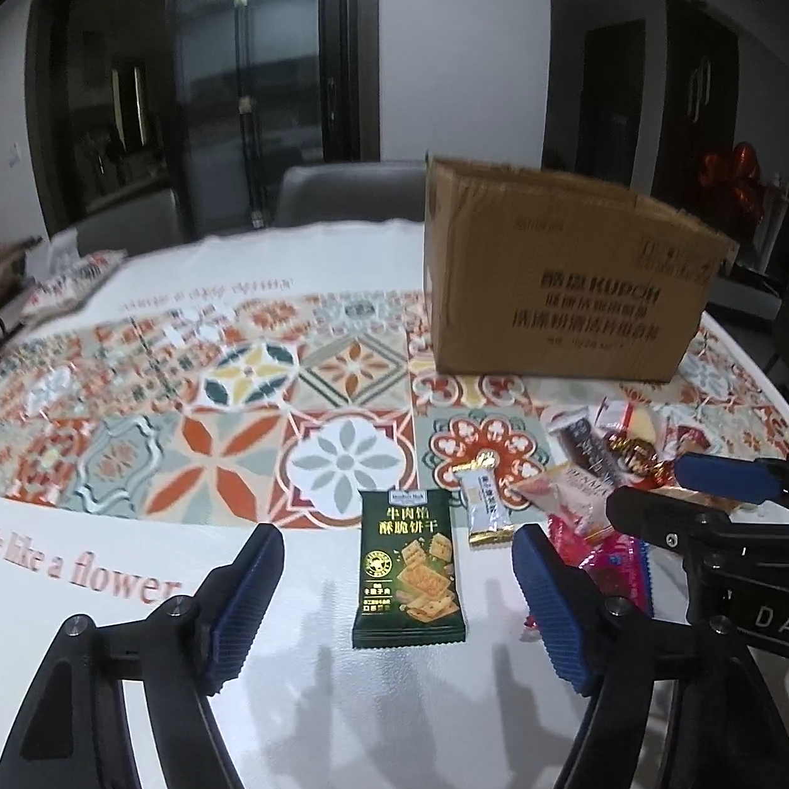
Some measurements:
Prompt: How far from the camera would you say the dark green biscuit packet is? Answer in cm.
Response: 16.9

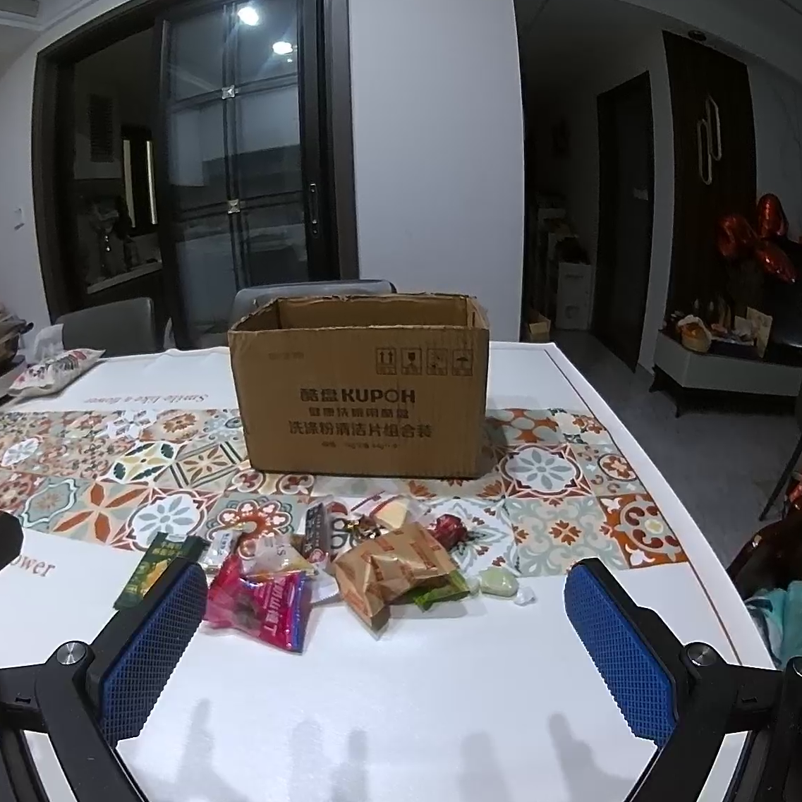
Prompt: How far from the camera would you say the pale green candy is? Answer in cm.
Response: 29.3

